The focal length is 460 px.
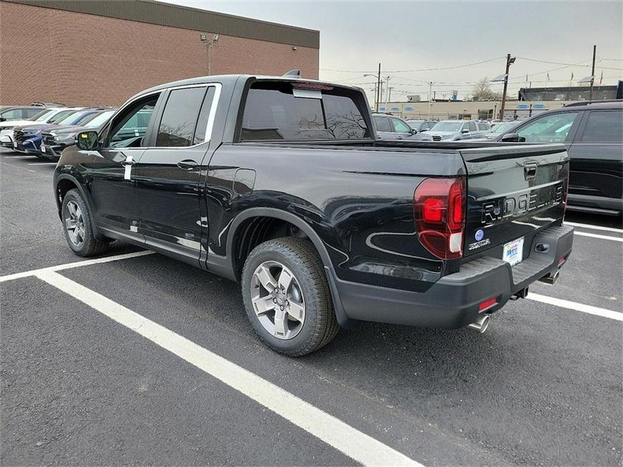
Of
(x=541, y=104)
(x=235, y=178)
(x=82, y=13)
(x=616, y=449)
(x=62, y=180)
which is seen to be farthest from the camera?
(x=541, y=104)

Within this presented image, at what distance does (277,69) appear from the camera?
5534 cm

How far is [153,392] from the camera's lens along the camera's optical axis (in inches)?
108

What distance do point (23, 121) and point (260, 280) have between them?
63.5 feet

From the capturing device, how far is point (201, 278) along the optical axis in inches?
184

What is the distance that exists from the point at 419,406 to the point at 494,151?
60.8 inches

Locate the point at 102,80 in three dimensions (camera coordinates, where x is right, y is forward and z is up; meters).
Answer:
(-18.50, 40.28, 13.53)

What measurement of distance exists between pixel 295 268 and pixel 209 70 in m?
46.5

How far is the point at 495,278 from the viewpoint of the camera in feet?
8.27

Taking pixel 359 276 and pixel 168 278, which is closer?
pixel 359 276

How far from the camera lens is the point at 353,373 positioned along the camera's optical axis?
3.01 metres

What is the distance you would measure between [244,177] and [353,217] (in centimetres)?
95

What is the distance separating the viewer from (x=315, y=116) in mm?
3998

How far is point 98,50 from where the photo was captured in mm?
39844

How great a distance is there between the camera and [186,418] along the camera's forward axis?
2529 millimetres

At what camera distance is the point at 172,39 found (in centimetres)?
4534

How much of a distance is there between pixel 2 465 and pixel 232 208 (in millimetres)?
1919

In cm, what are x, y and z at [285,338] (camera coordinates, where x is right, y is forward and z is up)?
(-18, 313, -72)

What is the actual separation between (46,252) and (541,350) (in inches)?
211

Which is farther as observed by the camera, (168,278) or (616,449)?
(168,278)

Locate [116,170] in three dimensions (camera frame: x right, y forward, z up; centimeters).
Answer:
(-189, 442, 61)

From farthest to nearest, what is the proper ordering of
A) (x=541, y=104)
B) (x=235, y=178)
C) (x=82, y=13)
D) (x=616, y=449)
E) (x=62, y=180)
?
(x=541, y=104) → (x=82, y=13) → (x=62, y=180) → (x=235, y=178) → (x=616, y=449)

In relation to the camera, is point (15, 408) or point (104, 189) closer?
point (15, 408)
